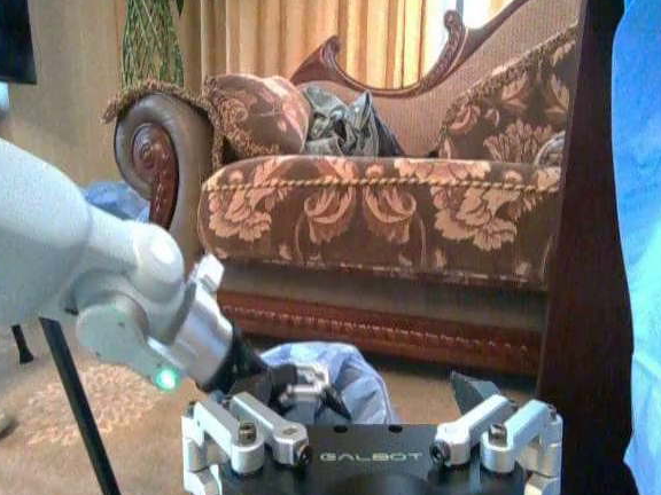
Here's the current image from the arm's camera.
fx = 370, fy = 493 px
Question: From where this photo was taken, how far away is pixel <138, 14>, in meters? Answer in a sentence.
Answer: Looking through the camera, pixel <138, 14> is about 1.946 m away.

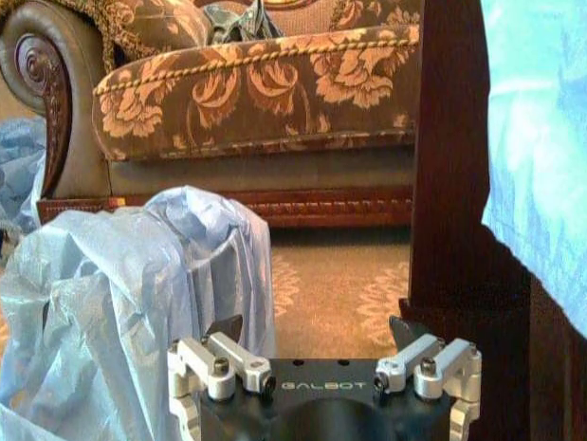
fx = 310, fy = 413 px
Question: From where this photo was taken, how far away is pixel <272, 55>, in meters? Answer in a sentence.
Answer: Looking through the camera, pixel <272, 55> is about 0.787 m away.

